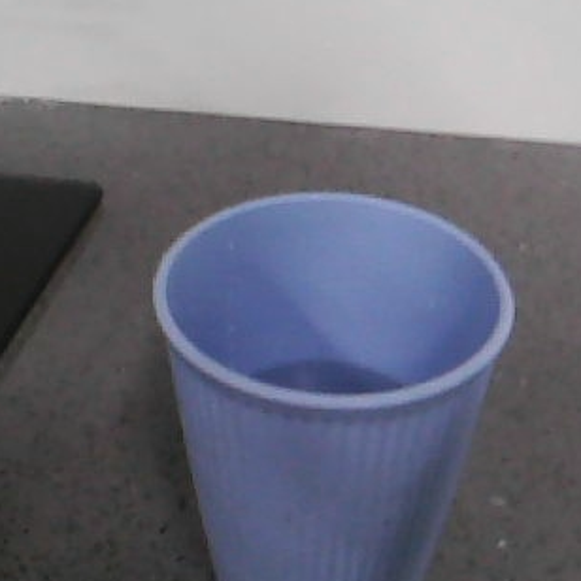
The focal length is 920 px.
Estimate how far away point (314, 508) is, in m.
0.20
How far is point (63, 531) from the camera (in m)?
0.28
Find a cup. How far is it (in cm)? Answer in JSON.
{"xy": [334, 323], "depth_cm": 26.2}
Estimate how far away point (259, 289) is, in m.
0.26
